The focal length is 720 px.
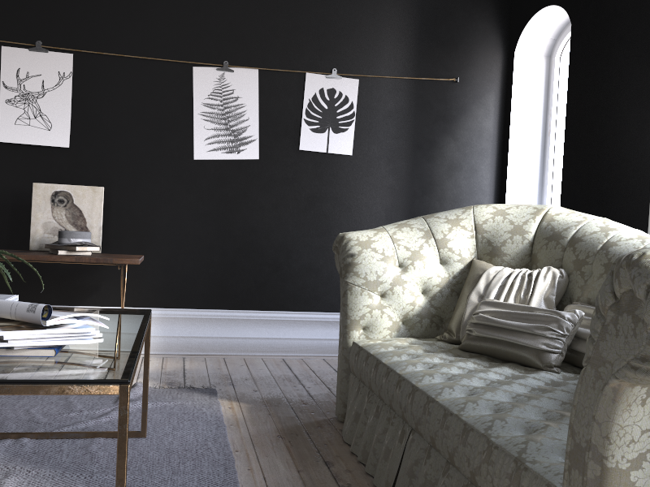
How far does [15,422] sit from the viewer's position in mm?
3271

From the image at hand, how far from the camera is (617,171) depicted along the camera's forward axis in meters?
4.16

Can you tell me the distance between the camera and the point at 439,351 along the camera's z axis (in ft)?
10.1

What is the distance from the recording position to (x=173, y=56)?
16.9ft

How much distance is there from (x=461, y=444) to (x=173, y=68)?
390 cm

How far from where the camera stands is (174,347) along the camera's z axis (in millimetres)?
5168

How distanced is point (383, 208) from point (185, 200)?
4.83ft

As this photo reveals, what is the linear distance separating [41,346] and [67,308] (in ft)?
3.56

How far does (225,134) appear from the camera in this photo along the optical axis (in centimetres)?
524

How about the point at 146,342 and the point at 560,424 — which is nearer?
the point at 560,424

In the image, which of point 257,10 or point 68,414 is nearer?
point 68,414

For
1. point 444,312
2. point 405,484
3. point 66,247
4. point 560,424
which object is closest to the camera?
point 560,424

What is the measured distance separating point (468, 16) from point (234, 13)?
1797 millimetres

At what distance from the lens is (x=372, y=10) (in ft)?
17.8

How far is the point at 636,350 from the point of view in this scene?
1250 mm

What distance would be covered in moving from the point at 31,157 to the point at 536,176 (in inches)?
147

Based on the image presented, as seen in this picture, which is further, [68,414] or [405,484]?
[68,414]

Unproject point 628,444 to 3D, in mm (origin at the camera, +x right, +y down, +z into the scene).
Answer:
(575, 381, 1343)

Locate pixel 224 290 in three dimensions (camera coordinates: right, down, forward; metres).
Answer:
(-0.73, 0.34, 5.27)

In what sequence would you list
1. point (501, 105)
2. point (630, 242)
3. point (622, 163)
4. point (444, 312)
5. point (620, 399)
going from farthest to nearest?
1. point (501, 105)
2. point (622, 163)
3. point (444, 312)
4. point (630, 242)
5. point (620, 399)

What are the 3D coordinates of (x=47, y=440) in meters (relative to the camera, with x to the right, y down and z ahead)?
(-1.16, 0.83, 3.03)

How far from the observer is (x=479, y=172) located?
563cm

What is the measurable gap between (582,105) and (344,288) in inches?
84.5
